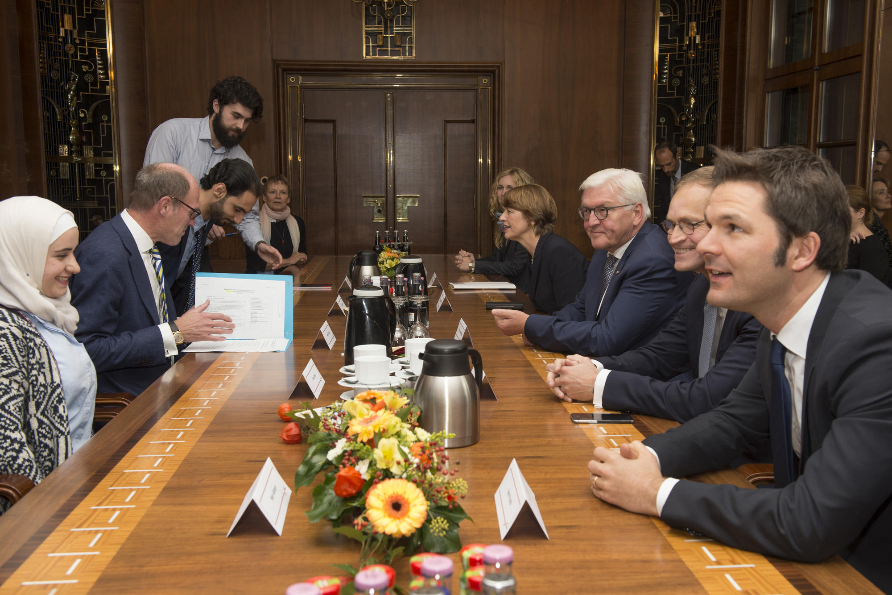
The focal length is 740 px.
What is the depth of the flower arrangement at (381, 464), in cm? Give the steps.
Edges: (294, 482), (466, 483)
Physical size ≈ 25.1 cm
Apparent size = √((466 − 294)² + (483 − 482)²) = 172 px
Distance from the camera = focal length × physical size / apparent size = 740 × 25.1 / 172 = 108.0 cm
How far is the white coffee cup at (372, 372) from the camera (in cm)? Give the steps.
Edges: (355, 370), (389, 370)
Physical size ≈ 8.8 cm
Apparent size = 389 − 355 = 34 px
Distance from the camera = focal length × physical size / apparent size = 740 × 8.8 / 34 = 191.5 cm
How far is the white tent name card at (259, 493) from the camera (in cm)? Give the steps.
Edges: (268, 458), (232, 533)
Physical size ≈ 13.9 cm
Apparent size = √((268 − 232)² + (533 − 458)²) = 83 px
Distance from the camera = focal length × physical size / apparent size = 740 × 13.9 / 83 = 123.9 cm
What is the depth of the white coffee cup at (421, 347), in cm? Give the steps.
Edges: (408, 360), (432, 338)
Physical size ≈ 8.8 cm
Apparent size = √((432 − 408)² + (360 − 338)²) = 33 px
Distance from the camera = focal length × physical size / apparent size = 740 × 8.8 / 33 = 197.3 cm
